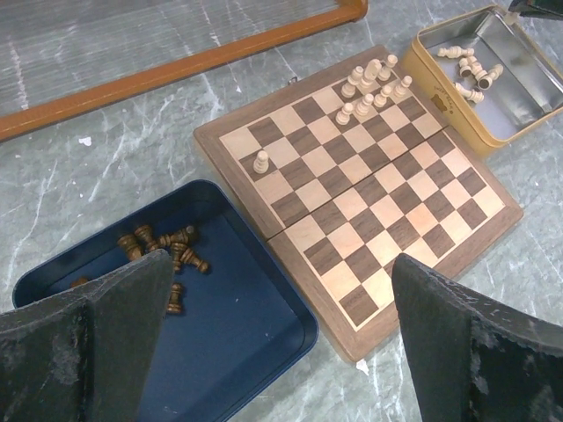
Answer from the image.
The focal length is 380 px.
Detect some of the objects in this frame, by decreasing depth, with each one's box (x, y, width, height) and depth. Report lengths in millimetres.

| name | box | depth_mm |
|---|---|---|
| light wooden chess piece | [437, 46, 37, 13] | 550 |
| light wooden chess piece | [478, 64, 25, 26] | 544 |
| light wooden chess piece | [455, 83, 29, 21] | 529 |
| light wooden chess piece | [377, 55, 21, 27] | 481 |
| light wooden chess piece | [392, 76, 21, 22] | 478 |
| light wooden chess piece | [373, 84, 20, 24] | 465 |
| light wooden chess piece | [341, 66, 22, 32] | 459 |
| light wooden chess piece | [355, 94, 19, 22] | 455 |
| light wooden chess piece | [360, 59, 22, 29] | 447 |
| light wooden chess piece | [335, 103, 20, 23] | 444 |
| wooden chessboard | [194, 46, 329, 315] | 409 |
| light wooden chess piece | [253, 150, 16, 24] | 393 |
| dark brown chess piece | [158, 225, 40, 23] | 371 |
| dark blue tray | [13, 180, 305, 242] | 366 |
| dark brown chess piece | [180, 248, 29, 25] | 366 |
| dark brown chess piece | [135, 225, 25, 27] | 363 |

